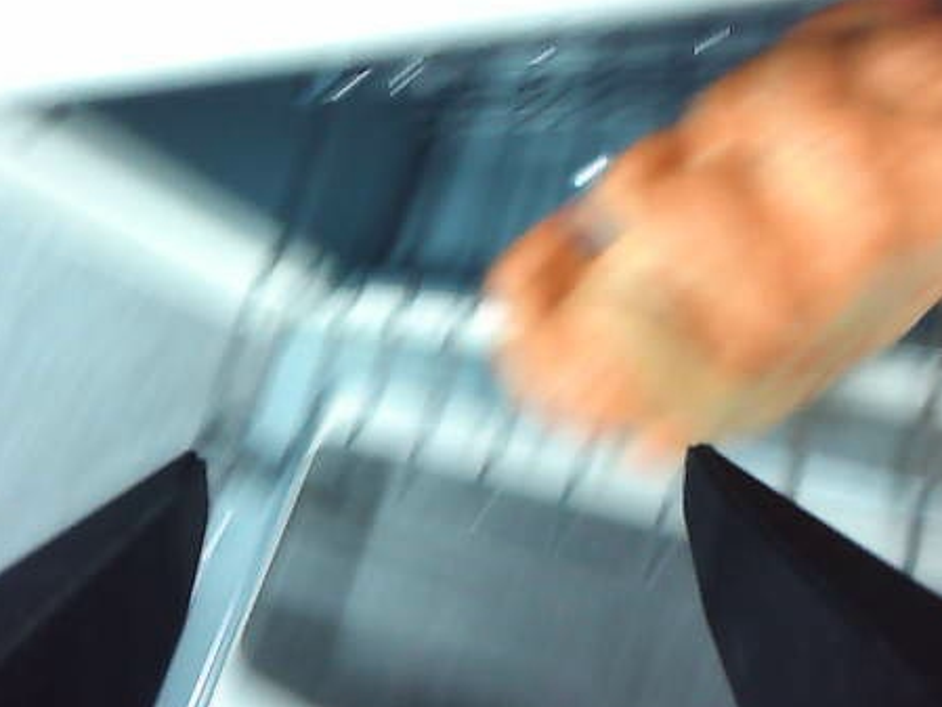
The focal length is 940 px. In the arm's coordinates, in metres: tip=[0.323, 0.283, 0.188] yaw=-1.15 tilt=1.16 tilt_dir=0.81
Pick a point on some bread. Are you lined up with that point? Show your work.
Bread: at (781, 246)
Going straight down, the gripper lands at: (891, 699)
Gap right in the image: about 0.037 m (measured in the arm's xy plane; from this camera angle, the point appears left of the landing spot)
Gap up in the image: about 0.044 m
Image right, in the arm's axes = (cos(yaw), sin(yaw)) = (cos(-1.15), sin(-1.15)) = (0.408, -0.913)
Image up, in the arm's axes = (-sin(yaw), cos(yaw)) = (0.913, 0.408)
Move = gap right * image right + gap up * image up = 0.037 * (0.408, -0.913) + 0.044 * (0.913, 0.408) = (0.055, -0.016) m
Goal = tip + move = (0.323, 0.283) + (0.055, -0.016) = (0.378, 0.267) m
Length of the move = sqrt(0.055^2 + (-0.016)^2) = 0.057 m
Lined up (within 0.02 m)? 0.057 >= 0.02, so no
